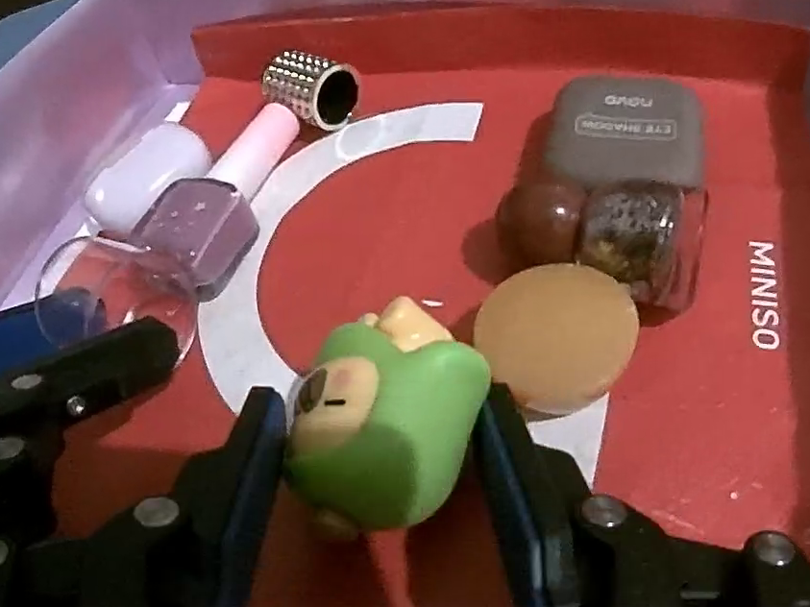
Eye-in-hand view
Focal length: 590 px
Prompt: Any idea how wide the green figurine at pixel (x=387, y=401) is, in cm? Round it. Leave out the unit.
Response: 3

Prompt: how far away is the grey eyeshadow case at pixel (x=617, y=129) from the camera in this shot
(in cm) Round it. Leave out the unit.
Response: 15

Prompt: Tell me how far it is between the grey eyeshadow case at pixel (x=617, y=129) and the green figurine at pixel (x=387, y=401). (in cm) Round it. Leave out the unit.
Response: 10

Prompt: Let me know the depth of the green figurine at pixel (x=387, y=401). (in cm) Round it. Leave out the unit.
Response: 10

